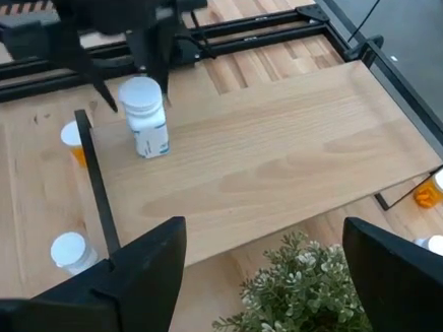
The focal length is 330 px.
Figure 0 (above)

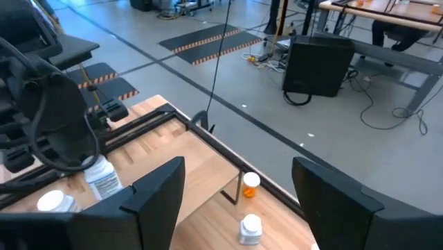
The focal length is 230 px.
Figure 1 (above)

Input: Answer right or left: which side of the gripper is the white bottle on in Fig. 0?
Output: left
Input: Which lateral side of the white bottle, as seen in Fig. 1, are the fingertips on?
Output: right
